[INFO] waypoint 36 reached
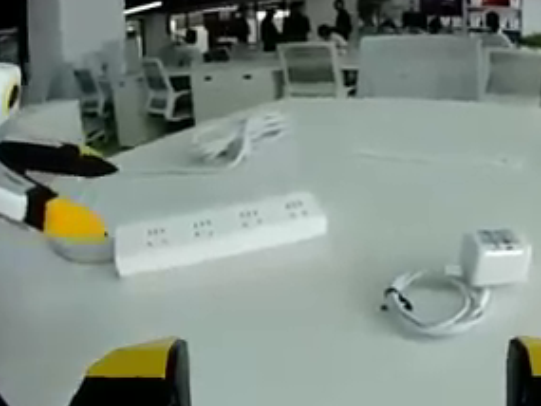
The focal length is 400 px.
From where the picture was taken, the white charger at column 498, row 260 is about 26 cm away.
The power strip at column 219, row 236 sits 36 cm from the camera.
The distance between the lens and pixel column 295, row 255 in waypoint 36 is 36 cm.
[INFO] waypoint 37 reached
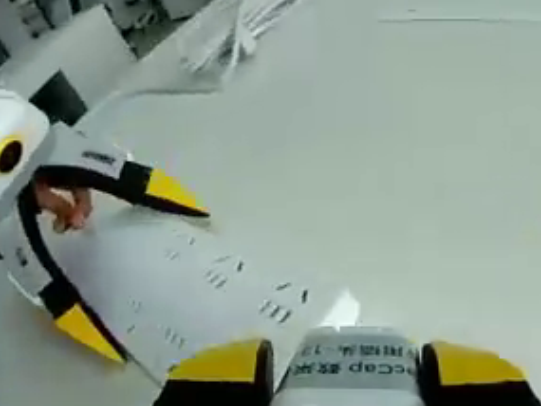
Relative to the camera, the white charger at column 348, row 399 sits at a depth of 8 cm.
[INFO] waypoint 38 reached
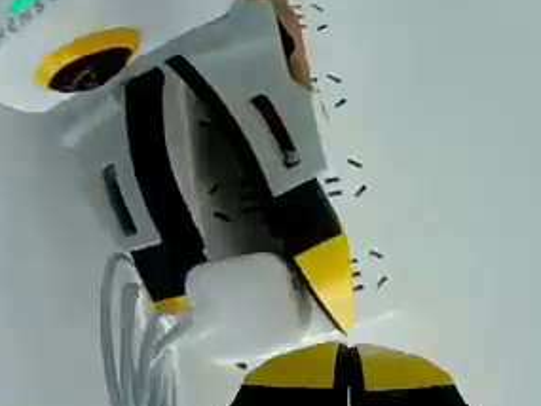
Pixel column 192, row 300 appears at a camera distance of 14 cm.
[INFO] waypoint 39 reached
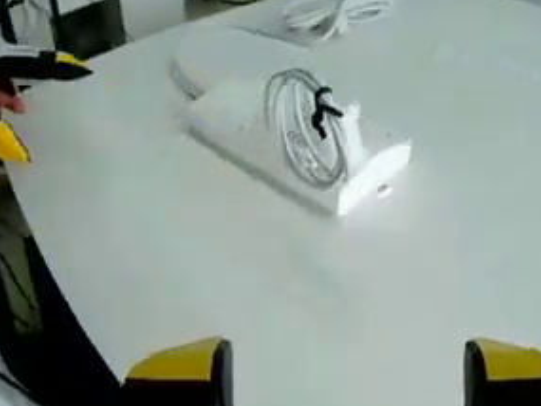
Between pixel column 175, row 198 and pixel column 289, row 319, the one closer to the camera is pixel column 289, row 319.
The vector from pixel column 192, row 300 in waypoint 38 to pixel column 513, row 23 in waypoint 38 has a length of 28 cm.
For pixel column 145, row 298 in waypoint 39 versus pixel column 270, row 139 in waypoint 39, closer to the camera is pixel column 145, row 298 in waypoint 39.
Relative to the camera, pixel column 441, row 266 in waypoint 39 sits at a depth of 24 cm.
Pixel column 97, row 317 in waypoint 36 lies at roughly 30 cm from the camera.
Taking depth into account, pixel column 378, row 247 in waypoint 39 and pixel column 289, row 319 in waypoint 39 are 8 cm apart.
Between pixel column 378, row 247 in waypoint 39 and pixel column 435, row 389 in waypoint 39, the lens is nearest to pixel column 435, row 389 in waypoint 39.
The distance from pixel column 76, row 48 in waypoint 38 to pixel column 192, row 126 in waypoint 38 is 12 cm.
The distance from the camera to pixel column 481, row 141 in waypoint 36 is 63 cm.
